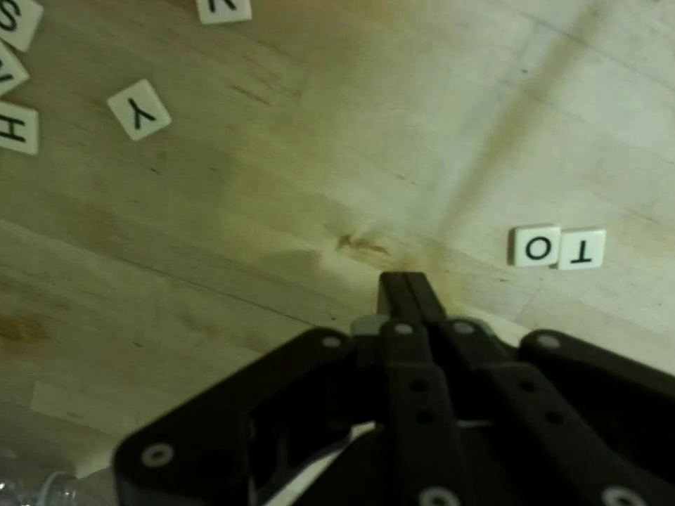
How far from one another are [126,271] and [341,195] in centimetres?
10.9

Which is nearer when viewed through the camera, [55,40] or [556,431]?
[556,431]

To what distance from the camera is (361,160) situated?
21.5 cm

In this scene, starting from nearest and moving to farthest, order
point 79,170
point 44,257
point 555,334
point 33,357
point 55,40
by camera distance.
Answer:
1. point 555,334
2. point 55,40
3. point 79,170
4. point 44,257
5. point 33,357

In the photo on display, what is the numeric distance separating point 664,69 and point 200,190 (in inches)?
7.33

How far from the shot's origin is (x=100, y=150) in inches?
8.30

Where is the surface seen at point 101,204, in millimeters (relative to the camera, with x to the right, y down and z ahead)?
(-105, -22, 223)

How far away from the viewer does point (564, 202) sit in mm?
225

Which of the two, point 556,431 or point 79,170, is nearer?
point 556,431

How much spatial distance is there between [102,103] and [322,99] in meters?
0.088

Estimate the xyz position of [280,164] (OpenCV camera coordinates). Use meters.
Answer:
(-0.024, -0.037, 0.216)

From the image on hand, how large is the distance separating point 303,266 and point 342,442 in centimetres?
12.5

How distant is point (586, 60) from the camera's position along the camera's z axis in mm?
197

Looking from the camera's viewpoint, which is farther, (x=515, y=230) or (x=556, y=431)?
(x=515, y=230)

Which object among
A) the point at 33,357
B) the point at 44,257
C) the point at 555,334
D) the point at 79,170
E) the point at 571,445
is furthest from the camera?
the point at 33,357

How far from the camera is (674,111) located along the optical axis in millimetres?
207

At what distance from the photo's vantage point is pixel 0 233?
0.230 m

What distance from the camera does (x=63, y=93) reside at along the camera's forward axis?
0.654 feet

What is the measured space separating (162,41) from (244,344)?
0.480ft

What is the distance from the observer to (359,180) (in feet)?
0.720

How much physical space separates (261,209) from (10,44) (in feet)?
0.373

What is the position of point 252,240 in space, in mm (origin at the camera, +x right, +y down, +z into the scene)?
(-39, -6, 233)

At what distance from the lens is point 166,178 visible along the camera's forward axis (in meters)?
0.218
